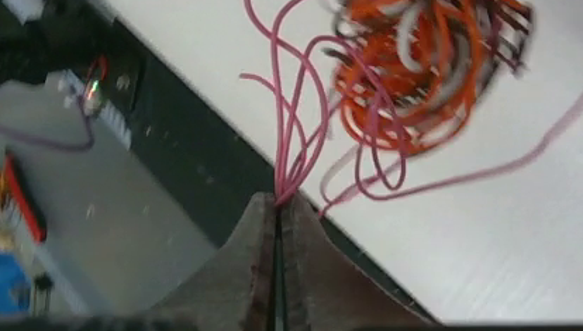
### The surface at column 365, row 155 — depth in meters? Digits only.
0.434

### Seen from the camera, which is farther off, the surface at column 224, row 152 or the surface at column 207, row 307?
surface at column 224, row 152

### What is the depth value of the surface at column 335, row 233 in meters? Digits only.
0.479

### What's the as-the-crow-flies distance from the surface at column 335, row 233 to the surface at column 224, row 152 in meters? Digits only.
0.134

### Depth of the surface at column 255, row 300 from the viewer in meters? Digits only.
0.083

